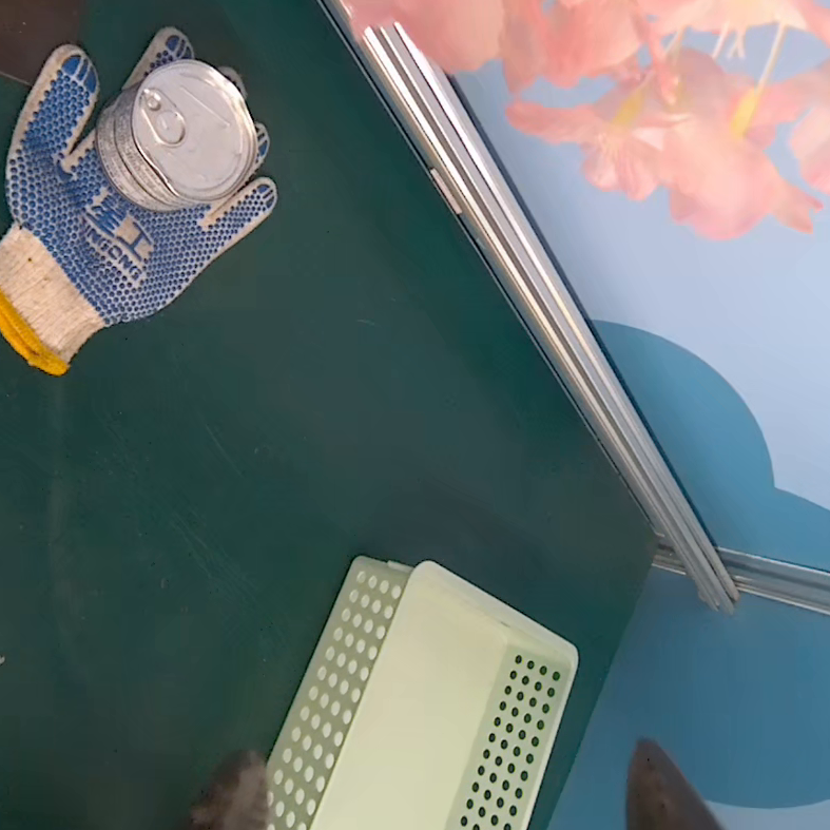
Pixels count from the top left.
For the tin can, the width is 3.4 inches.
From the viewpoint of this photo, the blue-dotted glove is 16.8 inches away.
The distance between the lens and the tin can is 15.7 inches.
